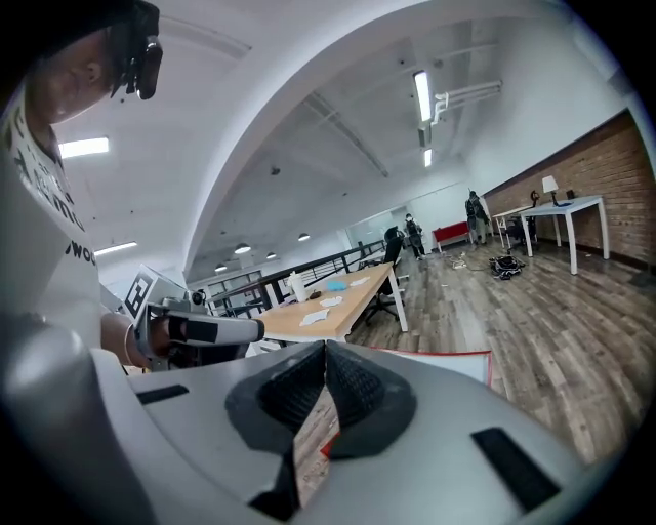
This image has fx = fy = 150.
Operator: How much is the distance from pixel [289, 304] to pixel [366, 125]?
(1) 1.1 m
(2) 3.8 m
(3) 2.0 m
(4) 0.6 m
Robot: 2
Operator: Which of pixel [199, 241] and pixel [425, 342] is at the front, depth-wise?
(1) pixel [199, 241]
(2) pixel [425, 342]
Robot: 2
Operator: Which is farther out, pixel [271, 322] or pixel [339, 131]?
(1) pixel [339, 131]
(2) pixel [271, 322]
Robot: 1
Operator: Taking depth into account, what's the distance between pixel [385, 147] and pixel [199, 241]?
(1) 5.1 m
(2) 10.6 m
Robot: 1
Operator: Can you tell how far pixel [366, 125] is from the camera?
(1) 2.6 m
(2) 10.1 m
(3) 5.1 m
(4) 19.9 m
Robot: 1
